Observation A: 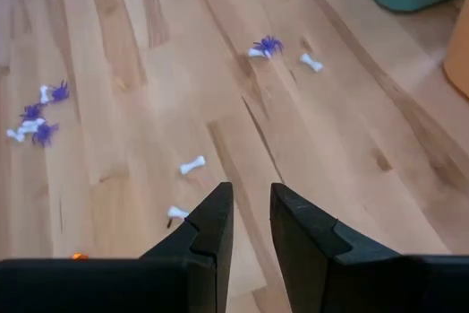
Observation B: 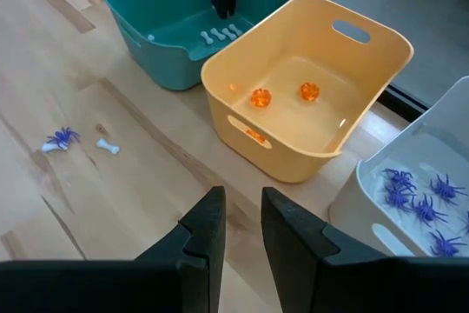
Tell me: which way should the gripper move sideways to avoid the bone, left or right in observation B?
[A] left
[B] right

[B]

